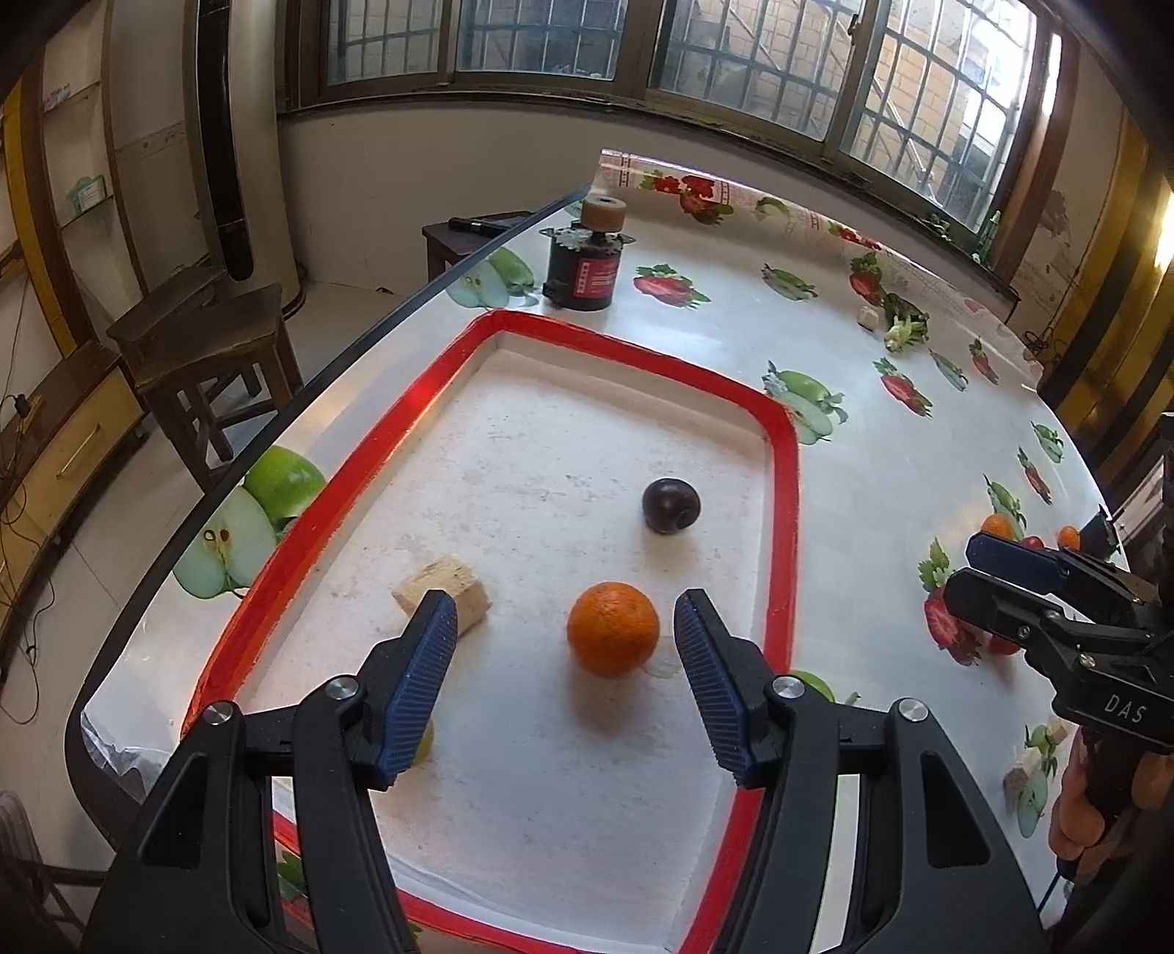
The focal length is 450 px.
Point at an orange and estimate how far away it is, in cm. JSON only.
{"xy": [613, 627], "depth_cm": 15.6}
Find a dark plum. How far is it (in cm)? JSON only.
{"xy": [670, 505], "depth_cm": 20.8}
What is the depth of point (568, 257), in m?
0.32
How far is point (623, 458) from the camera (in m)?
0.25
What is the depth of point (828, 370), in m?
0.35
